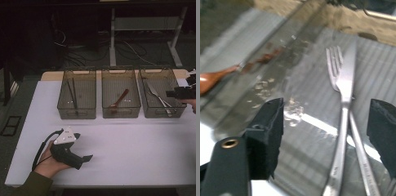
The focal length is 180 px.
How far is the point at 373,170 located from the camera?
18.1cm

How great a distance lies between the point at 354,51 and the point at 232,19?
26.6 centimetres

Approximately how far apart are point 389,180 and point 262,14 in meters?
0.36

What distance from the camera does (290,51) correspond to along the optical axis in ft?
0.83

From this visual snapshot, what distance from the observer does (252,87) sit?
0.22m

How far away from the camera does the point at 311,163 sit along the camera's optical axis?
19.8 centimetres

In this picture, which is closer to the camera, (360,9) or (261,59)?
(261,59)

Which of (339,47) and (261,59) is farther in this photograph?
(339,47)

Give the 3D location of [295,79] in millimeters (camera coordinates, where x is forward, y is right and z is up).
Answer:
(262, -4, 27)

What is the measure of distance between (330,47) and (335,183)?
0.20 m

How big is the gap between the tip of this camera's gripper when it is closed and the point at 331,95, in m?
0.13

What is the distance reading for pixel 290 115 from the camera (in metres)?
0.23

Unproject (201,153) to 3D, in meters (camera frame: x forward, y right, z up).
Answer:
(0.236, -0.125, -0.071)

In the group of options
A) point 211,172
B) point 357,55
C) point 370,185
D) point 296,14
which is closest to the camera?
point 211,172

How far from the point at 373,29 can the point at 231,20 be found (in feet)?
0.94

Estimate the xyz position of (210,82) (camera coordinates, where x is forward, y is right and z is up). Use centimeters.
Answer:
(28.0, -13.3, 2.5)

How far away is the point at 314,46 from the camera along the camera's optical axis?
0.29 meters

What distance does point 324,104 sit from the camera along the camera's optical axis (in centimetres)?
23.3

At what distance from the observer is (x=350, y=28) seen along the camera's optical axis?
11.56 inches

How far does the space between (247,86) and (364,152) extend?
152 mm

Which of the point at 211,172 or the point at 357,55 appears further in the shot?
the point at 357,55

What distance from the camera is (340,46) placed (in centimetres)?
28.0

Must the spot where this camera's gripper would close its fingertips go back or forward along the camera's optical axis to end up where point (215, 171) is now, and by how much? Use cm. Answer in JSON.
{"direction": "back", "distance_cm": 5.7}

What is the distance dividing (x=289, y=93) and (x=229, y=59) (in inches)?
5.48

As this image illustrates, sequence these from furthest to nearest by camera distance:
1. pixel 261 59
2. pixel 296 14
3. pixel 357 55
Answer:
pixel 357 55
pixel 296 14
pixel 261 59

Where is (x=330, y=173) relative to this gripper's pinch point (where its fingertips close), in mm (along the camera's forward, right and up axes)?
(75, 19, -74)

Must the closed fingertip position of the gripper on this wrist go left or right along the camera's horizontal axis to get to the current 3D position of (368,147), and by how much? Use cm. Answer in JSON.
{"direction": "right", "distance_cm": 6.4}
